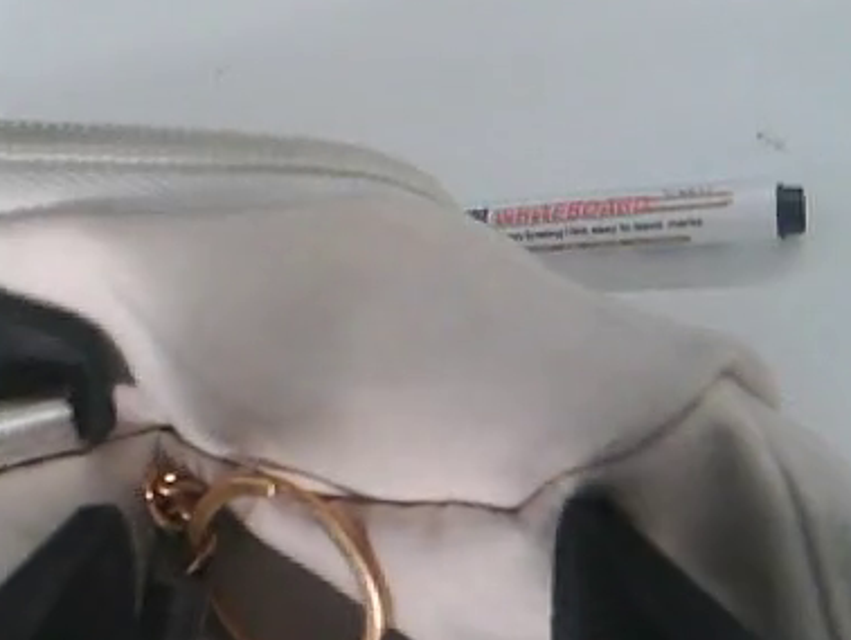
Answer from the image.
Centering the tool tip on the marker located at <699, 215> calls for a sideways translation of 9.2 centimetres to the right.
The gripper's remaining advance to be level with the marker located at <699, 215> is 17.0 centimetres.
